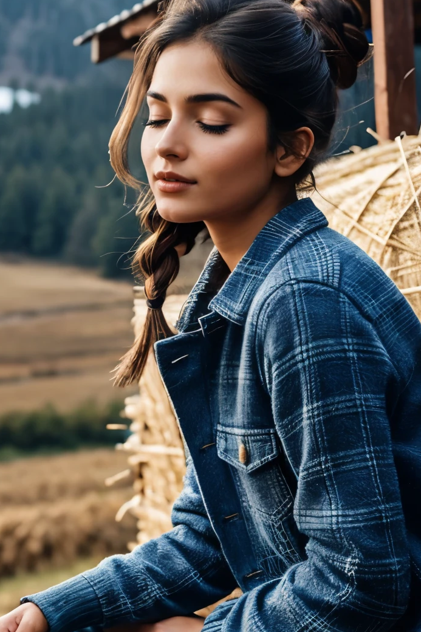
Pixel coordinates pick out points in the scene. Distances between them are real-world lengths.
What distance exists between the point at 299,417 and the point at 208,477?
0.25 metres

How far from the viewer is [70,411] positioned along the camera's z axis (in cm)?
1095

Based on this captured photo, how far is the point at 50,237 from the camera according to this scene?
35.0 feet

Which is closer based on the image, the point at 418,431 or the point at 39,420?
the point at 418,431

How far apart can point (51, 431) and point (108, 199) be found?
3131 mm

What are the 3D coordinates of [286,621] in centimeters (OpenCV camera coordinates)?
(9, 37, 99)

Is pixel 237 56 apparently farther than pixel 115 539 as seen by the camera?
No

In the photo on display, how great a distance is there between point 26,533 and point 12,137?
5174 mm

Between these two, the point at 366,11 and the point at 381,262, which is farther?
the point at 366,11

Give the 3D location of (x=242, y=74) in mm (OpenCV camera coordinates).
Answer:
(44, -338, 1155)

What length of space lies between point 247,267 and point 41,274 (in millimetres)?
9957

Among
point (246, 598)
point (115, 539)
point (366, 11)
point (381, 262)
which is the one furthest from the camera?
point (115, 539)

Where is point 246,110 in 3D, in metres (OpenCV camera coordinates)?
(0.05, -0.29, 1.17)

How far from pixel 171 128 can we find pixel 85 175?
9.76 m

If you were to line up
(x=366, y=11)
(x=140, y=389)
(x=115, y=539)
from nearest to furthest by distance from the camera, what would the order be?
1. (x=140, y=389)
2. (x=366, y=11)
3. (x=115, y=539)

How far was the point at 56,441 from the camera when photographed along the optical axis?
10.9 meters

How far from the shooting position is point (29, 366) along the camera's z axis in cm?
1077

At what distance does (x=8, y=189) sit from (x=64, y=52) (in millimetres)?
2201

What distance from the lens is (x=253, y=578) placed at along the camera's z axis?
3.78 ft

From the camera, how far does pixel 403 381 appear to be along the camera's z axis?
106 cm

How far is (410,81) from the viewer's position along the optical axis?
126 inches

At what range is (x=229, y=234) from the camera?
1.26 metres

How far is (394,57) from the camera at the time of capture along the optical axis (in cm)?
321
